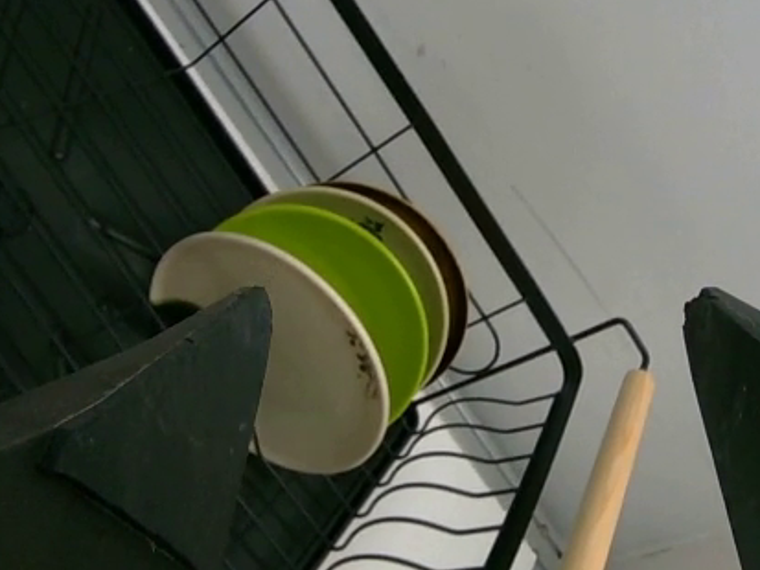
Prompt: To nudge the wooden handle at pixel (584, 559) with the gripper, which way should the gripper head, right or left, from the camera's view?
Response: Right.

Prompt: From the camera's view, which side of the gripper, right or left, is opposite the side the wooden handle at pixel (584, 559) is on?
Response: Left.

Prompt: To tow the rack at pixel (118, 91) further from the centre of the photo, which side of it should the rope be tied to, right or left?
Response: Left.

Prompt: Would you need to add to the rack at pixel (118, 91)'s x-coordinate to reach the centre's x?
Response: Yes.

